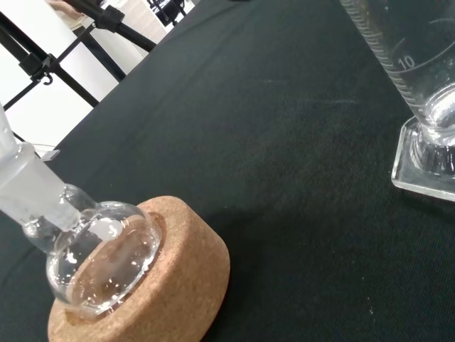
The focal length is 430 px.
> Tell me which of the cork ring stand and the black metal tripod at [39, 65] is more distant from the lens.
the black metal tripod
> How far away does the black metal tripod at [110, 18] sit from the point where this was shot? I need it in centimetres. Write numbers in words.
seventy-three centimetres
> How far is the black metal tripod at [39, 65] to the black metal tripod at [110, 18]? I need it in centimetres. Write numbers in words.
twenty centimetres
